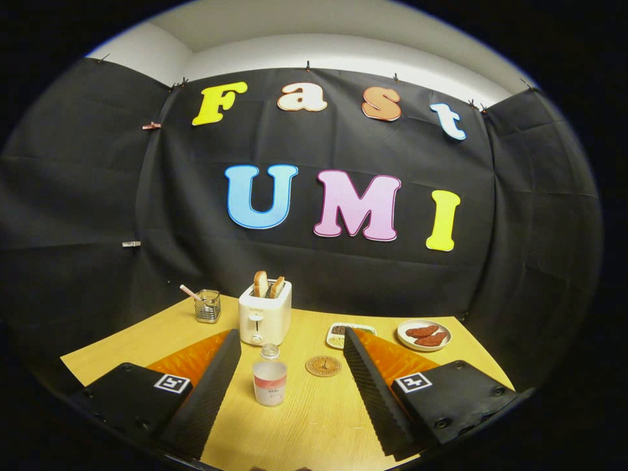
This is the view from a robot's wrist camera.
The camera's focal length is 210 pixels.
Tell me the distance between the camera and the spot at (263, 162). (in centimeters) Round it. Spell it out.
eighty-two centimetres
please estimate depth for the white toaster at (264, 318)
(in centimeters) Round it. Spell it out.
forty-nine centimetres
What's the camera's distance to the round brown coaster at (323, 366)? (in centimeters) Round it. Spell it out.
forty-three centimetres
Estimate the distance between the camera and the spot at (244, 248). (in centimeters) Round it. Spell it out.
eighty-six centimetres
Give an estimate of the distance between the small dish at (339, 339) and the spot at (353, 163). (in centimeters) Round it. Spell it out.
seventy-three centimetres
What's the camera's distance to the small dish at (339, 339)? (in centimeters) Round it. Spell it out.
fifty-six centimetres
